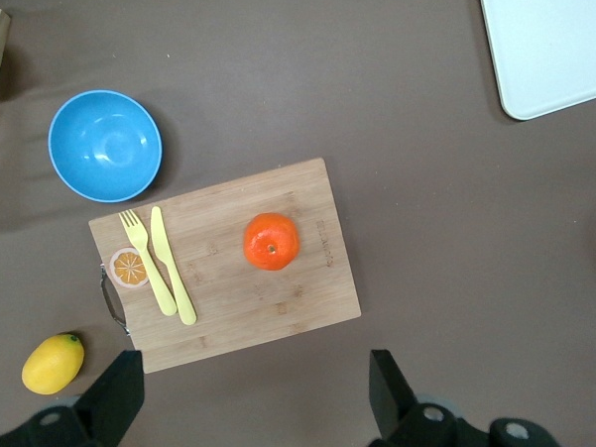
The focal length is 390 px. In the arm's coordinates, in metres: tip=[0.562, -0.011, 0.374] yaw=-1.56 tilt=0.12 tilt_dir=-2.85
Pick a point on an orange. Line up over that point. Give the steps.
Orange: at (271, 236)
Going straight down, the gripper lands at: (265, 205)
Gap right in the picture ≈ 0.007 m
Gap up in the picture ≈ -0.028 m
Picture right, in the arm's axes = (cos(yaw), sin(yaw)) = (cos(-1.56), sin(-1.56)) = (0.011, -1.000)
Picture up, in the arm's axes = (-sin(yaw), cos(yaw)) = (1.000, 0.011)
Move = gap right × picture right + gap up × picture up = 0.007 × (0.011, -1.000) + (-0.028) × (1.000, 0.011) = (-0.028, -0.007) m
New position = tip + move = (0.562, -0.011) + (-0.028, -0.007) = (0.534, -0.018) m
Distance to move = √((-0.028)² + (-0.007)²) = 0.029 m
Lined up already (within 0.02 m)? 0.029 ≥ 0.02, so no
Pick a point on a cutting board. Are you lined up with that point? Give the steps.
Cutting board: at (249, 305)
Going straight down, the gripper lands at: (265, 205)
Gap right in the picture ≈ -0.027 m
Gap up in the picture ≈ -0.144 m
Picture right, in the arm's axes = (cos(yaw), sin(yaw)) = (cos(-1.56), sin(-1.56)) = (0.011, -1.000)
Picture up, in the arm's axes = (-sin(yaw), cos(yaw)) = (1.000, 0.011)
Move = gap right × picture right + gap up × picture up = -0.027 × (0.011, -1.000) + (-0.144) × (1.000, 0.011) = (-0.144, 0.025) m
New position = tip + move = (0.562, -0.011) + (-0.144, 0.025) = (0.418, 0.014) m
Distance to move = √((-0.144)² + 0.025²) = 0.146 m
Lined up (within 0.02 m)? 0.146 ≥ 0.02, so no
